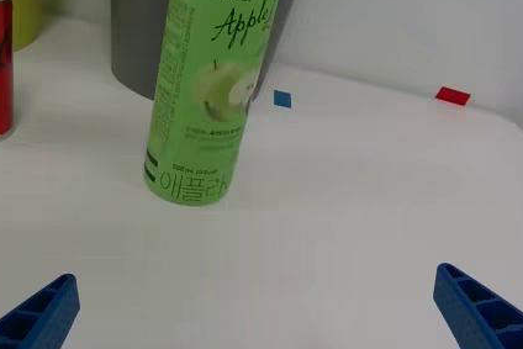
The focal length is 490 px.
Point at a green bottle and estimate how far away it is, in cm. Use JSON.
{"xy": [222, 3], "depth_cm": 25.9}
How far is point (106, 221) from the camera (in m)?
0.304
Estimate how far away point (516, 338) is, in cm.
11.4
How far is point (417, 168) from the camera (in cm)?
46.8
